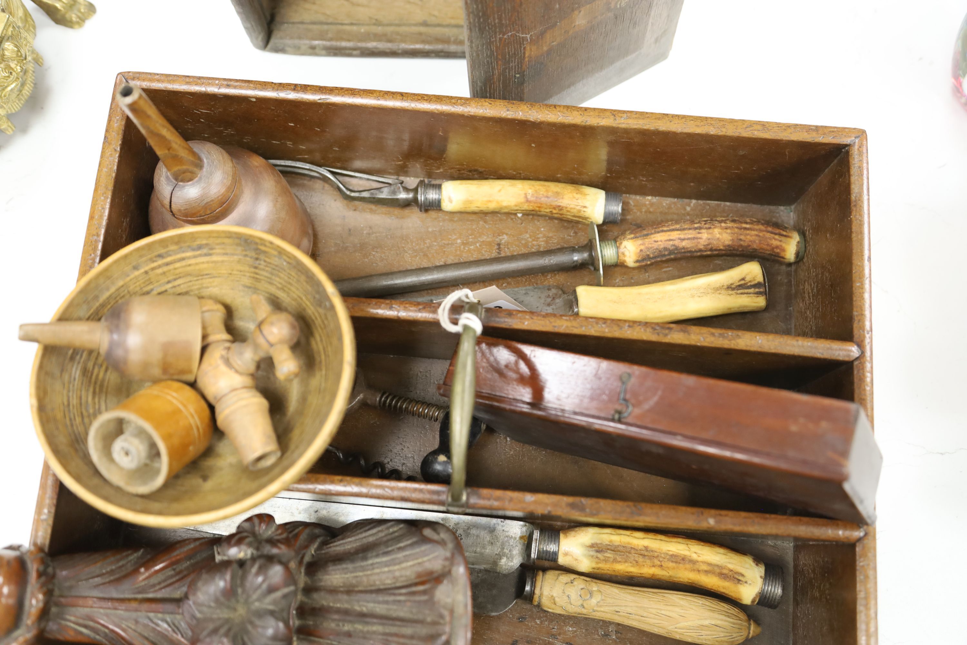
closer one (the spot at pixel (384, 230), the turned treen bowl at (230, 286)) - the turned treen bowl at (230, 286)
real distance the turned treen bowl at (230, 286) to the steel shaft tool at (599, 257) - 21.3 cm
the steel shaft tool at (599, 257) camera depth - 57.0 cm
the knife with pale handle at (557, 549) observed depth - 52.7 cm
the spot at pixel (178, 95) distance from lens - 53.5 cm
distance from camera to the spot at pixel (371, 261) - 59.1 cm
